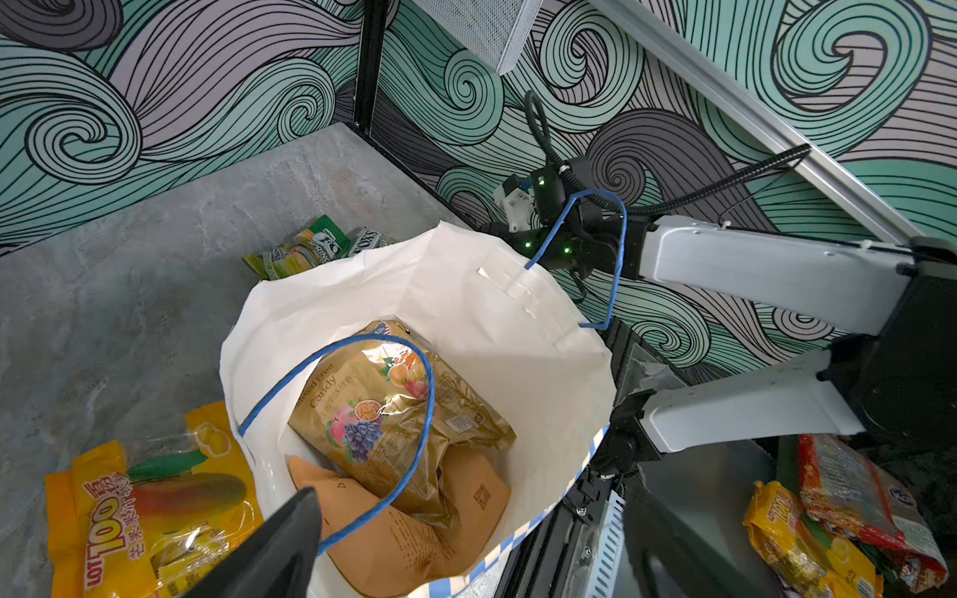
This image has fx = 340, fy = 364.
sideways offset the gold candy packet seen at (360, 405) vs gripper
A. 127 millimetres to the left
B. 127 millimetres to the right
A
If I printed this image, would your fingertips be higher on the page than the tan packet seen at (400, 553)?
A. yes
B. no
A
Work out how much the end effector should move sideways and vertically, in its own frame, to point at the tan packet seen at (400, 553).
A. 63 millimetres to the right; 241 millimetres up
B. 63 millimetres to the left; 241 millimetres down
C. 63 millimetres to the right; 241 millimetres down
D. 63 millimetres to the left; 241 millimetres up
B
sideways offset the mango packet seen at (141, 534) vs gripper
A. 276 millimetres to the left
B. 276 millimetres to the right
A
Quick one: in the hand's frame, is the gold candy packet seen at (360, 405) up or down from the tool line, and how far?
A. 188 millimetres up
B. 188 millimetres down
B
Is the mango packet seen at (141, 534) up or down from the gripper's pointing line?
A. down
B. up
A
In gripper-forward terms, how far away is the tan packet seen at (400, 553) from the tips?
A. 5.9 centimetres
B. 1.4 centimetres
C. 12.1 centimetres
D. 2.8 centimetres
C
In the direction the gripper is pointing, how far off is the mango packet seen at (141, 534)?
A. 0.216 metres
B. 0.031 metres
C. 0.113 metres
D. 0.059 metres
C
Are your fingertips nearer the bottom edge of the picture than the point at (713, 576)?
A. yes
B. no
B
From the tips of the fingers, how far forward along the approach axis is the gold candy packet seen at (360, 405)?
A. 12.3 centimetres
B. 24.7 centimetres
B
